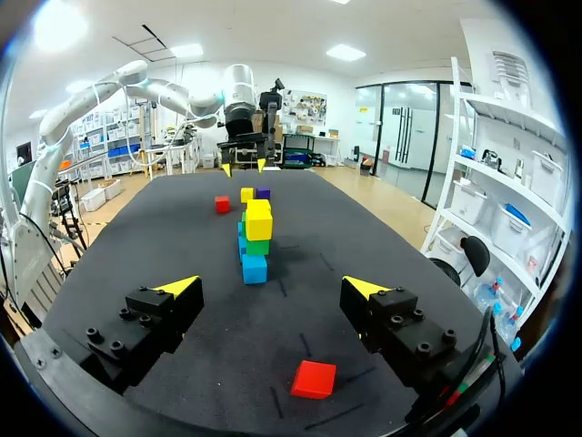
Question: With the gripper camera view in mind, would the yellow cube near (259, 218) be wider than 0.064 m?
Answer: No.

Question: If the gripper picked up the small red cube near (223, 202), would it bring it closer to the camera or farther from the camera to place it at the yellow cube near (259, 218)?
Answer: Closer.

Question: If the gripper picked up the yellow cube near (259, 218), would it bring it closer to the camera or farther from the camera to place it at the purple cube near (261, 191)?
Answer: Farther.

